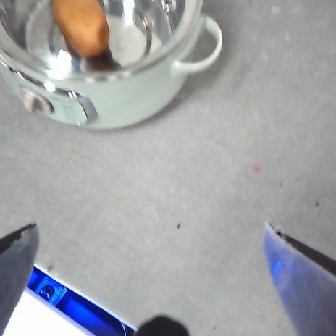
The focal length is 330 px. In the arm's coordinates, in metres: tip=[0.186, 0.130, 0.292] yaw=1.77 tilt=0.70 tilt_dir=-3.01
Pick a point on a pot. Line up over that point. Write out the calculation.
Pot: at (102, 77)
Going straight down, the gripper lands at: (140, 263)
Offset right in the picture ≈ -0.047 m
Offset up in the picture ≈ 0.169 m
Picture right, in the arm's axes = (cos(yaw), sin(yaw)) = (cos(1.77), sin(1.77)) = (-0.198, 0.980)
Picture up, in the arm's axes = (-sin(yaw), cos(yaw)) = (-0.980, -0.198)
Move = offset right · picture right + offset up · picture up = -0.047 · (-0.198, 0.980) + 0.169 · (-0.980, -0.198) = (-0.156, -0.080) m
New position = tip + move = (0.186, 0.130) + (-0.156, -0.080) = (0.030, 0.050) m
Distance to move = √((-0.156)² + (-0.080)²) = 0.175 m
Lined up to begin with (within 0.02 m)? 0.175 ≥ 0.02, so no
